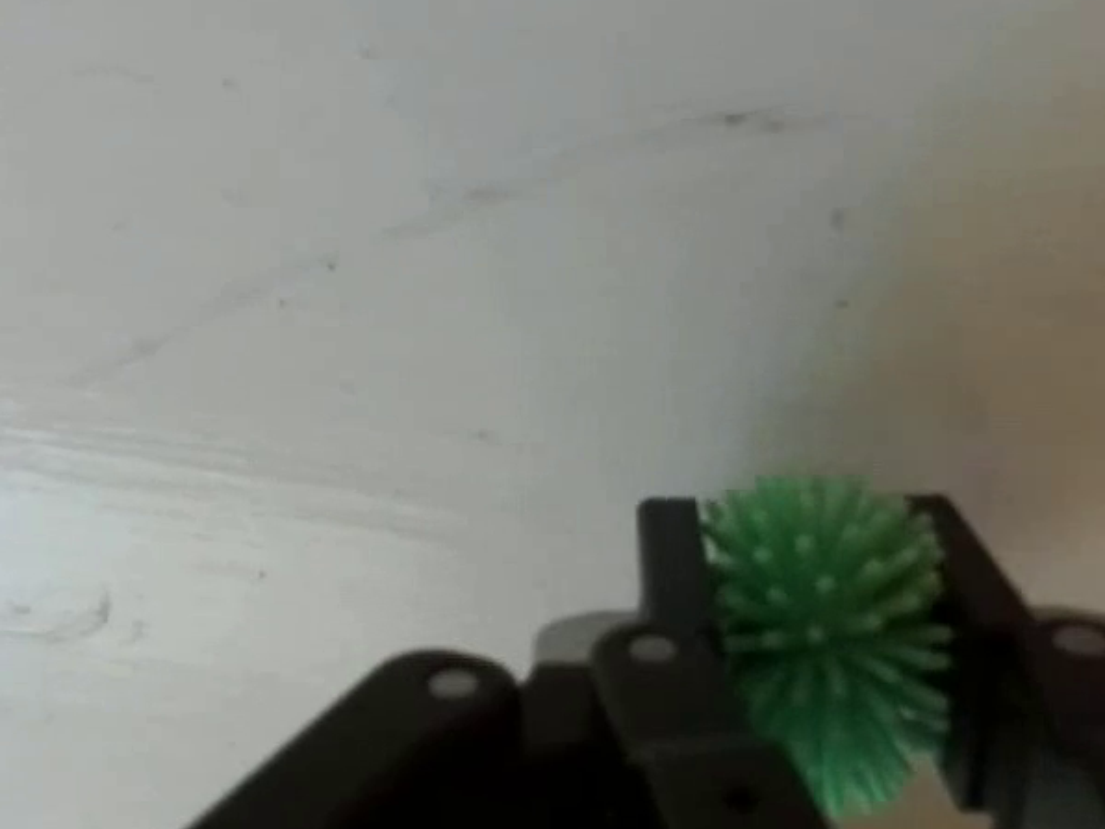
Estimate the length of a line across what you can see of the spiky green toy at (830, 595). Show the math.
Real size: about 3.8 cm
Opposite edges: (808, 476), (871, 809)
Apparent size = sqrt((871 - 808)^2 + (809 - 476)^2) = 339 px
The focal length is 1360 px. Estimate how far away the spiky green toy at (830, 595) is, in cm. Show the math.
Depth = focal length * real size / apparent size = 1360 * 3.8 / 339 = 15.2 cm
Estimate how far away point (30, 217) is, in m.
0.19
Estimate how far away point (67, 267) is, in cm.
18.9
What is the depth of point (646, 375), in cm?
18.7
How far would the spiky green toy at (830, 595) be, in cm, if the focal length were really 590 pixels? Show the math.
Depth = focal length * real size / apparent size = 590 * 3.8 / 339 = 6.6 cm
